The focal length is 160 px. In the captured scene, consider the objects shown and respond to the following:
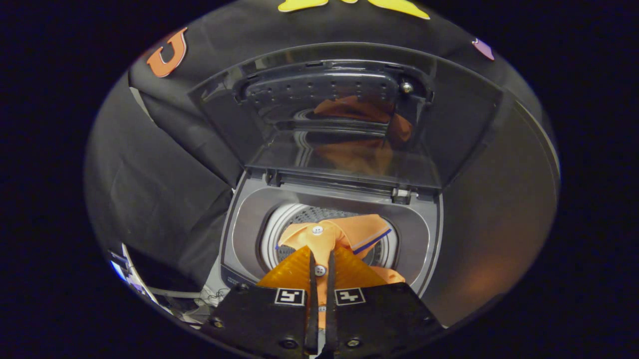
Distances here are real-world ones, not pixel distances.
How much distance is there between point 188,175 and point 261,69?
0.924 metres

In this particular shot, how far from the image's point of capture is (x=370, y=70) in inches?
3.78

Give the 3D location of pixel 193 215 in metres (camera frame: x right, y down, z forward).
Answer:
(-0.862, 0.257, 0.770)

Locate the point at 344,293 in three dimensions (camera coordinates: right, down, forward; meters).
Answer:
(0.010, 0.066, 0.063)

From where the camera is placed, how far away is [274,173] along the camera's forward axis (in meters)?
0.253

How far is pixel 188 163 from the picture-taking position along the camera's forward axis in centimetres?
65.4

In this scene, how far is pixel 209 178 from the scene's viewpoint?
0.831 m

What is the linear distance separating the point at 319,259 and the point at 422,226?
0.165 m

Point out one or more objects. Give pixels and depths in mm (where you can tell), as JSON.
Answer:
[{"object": "orange shirt", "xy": [344, 232]}, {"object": "washing machine", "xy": [239, 229], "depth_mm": 237}, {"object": "lid", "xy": [344, 115]}]

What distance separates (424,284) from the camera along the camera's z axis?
144 mm

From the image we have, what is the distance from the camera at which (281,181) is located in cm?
25.5

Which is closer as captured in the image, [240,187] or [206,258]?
[240,187]

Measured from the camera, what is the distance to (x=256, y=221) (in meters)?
0.270

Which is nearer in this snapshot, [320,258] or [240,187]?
[320,258]

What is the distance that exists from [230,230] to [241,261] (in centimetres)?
6.2

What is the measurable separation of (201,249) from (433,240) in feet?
4.394

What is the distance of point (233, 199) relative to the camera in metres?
0.246

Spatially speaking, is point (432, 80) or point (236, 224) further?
point (236, 224)
